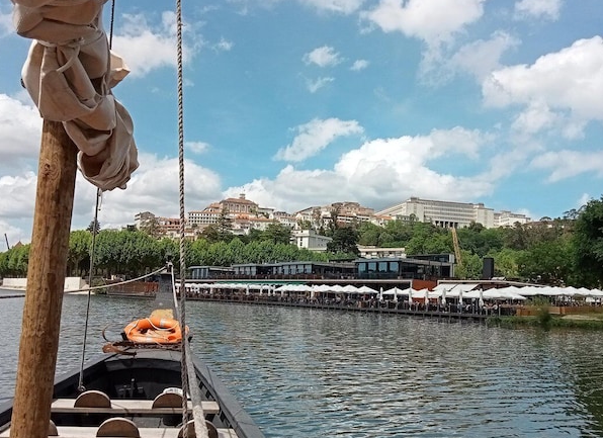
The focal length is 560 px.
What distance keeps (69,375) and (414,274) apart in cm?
5861

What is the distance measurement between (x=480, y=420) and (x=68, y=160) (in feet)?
37.3

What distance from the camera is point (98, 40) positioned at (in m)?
2.03

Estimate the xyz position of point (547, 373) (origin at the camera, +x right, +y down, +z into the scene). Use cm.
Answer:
(789, 496, 1760)

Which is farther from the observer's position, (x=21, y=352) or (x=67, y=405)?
(x=67, y=405)

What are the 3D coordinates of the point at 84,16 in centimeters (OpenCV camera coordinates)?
(-69, -65, 183)

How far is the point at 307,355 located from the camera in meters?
21.0

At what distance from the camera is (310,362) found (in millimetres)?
19103

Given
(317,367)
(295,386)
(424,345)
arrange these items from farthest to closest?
(424,345) > (317,367) > (295,386)

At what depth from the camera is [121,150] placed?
2.60 meters

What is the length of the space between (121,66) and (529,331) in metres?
35.2

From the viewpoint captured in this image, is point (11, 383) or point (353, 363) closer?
point (11, 383)

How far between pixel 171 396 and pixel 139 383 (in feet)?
9.73

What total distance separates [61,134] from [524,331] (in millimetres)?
35281

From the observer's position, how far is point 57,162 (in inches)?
85.6

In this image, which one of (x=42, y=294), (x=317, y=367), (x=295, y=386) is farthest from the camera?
(x=317, y=367)

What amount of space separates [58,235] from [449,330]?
3387cm

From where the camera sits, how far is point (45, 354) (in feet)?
7.07

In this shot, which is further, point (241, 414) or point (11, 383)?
point (11, 383)

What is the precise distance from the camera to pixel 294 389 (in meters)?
14.2

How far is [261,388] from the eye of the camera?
1432 centimetres

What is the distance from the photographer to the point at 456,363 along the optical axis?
1945cm

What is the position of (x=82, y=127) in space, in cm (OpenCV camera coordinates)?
(-86, -36, 225)
